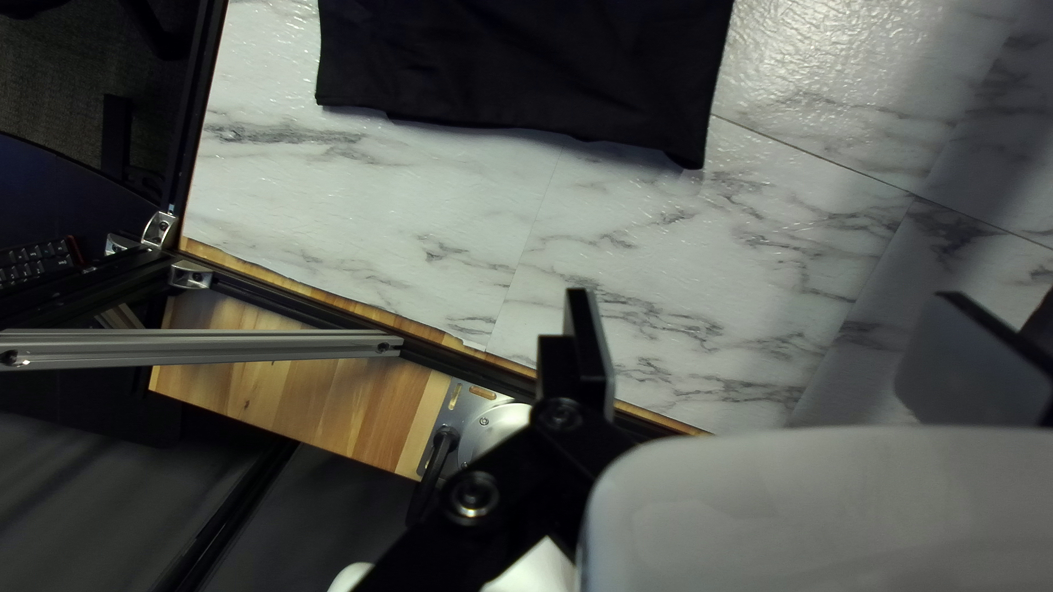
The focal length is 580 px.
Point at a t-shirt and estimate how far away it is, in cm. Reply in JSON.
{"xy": [526, 65], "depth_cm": 48.3}
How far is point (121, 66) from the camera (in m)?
1.35
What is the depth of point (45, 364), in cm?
35.3
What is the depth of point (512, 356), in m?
0.57
